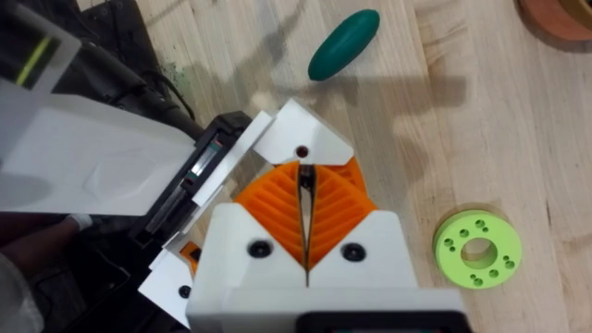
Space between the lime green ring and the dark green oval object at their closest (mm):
201 millimetres
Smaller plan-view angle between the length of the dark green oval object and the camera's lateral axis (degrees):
45°
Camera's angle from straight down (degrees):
16°
